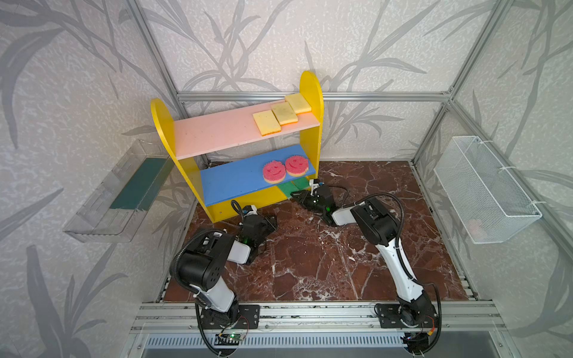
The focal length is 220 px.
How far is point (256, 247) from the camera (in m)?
0.754
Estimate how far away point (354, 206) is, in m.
0.686
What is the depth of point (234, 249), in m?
0.604
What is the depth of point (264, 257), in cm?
88.5
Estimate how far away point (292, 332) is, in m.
0.730
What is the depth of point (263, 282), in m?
0.827
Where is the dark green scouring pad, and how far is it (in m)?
(138, 199), 0.611 m
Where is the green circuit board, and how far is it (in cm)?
(220, 339), 72.0 cm
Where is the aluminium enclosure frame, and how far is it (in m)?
(433, 95), 0.969 m
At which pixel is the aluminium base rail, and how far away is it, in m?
(355, 317), 0.766 m
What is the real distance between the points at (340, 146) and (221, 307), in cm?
92.5
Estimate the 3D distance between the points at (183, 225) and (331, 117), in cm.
87.8
